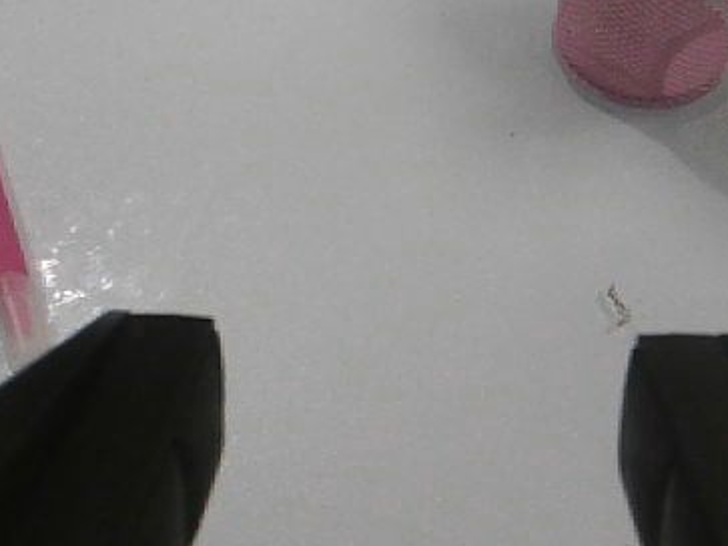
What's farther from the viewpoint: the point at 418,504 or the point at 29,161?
The point at 29,161.
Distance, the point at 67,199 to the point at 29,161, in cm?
About 2.9 cm.
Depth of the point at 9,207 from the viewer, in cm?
About 40.5 cm.
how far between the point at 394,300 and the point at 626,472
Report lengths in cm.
About 26.8 cm.
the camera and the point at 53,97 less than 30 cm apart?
No.
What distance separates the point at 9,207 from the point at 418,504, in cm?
About 20.1 cm.
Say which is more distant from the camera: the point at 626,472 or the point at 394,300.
The point at 394,300.
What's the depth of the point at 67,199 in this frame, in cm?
About 41.7 cm.
